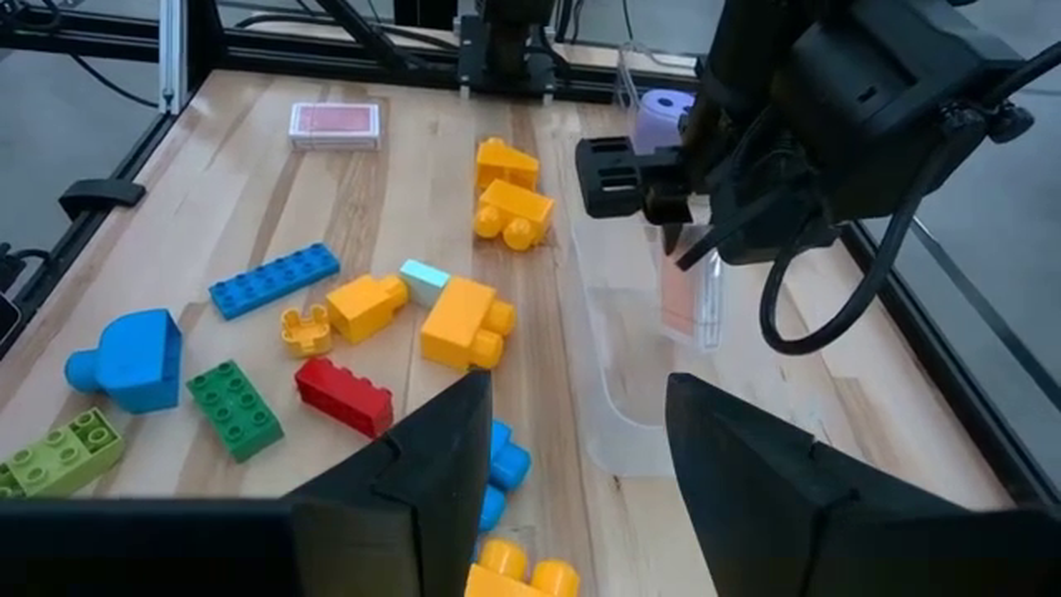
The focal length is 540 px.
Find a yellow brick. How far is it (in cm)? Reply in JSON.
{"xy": [469, 322], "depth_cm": 40.5}
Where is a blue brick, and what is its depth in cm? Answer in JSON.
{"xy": [307, 266], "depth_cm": 44.9}
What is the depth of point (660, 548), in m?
0.343
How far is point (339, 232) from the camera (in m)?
0.495
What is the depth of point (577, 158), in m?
0.343
